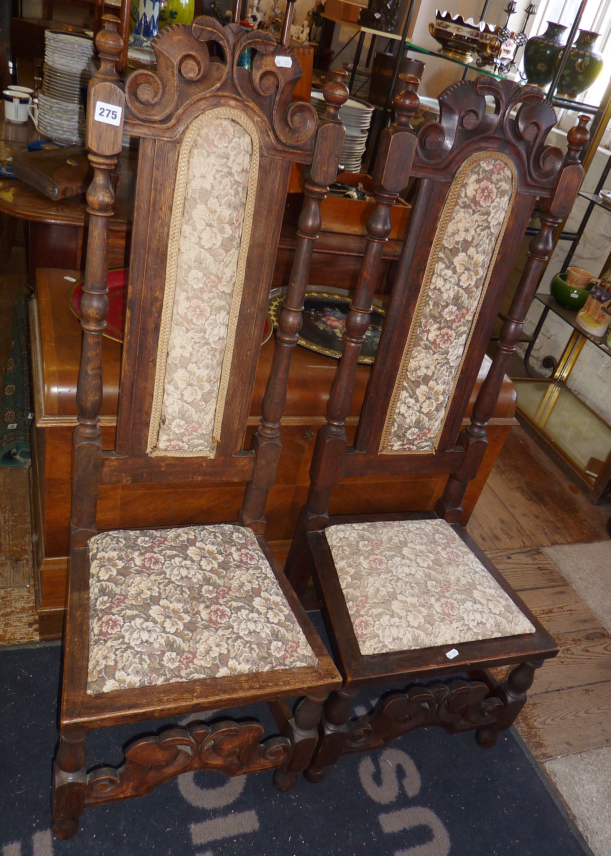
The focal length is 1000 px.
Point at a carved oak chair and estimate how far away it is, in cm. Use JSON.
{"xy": [190, 418], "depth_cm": 182.2}
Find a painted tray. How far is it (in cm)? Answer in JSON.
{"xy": [119, 304], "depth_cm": 207.8}
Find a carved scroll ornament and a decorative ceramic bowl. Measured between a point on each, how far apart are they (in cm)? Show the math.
Carved scroll ornament: at (186, 757), depth ≈ 176.7 cm
Decorative ceramic bowl: at (455, 35), depth ≈ 256.6 cm
Gap across the image ≈ 169.5 cm
Depth gap = 256.6 - 176.7 = 79.9 cm
Straight-line distance = √(gap across the image² + depth gap²) = √(169.5² + 79.9²) = 187.4 cm
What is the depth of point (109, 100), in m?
1.530
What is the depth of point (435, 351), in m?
1.904
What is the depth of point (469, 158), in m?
1.746
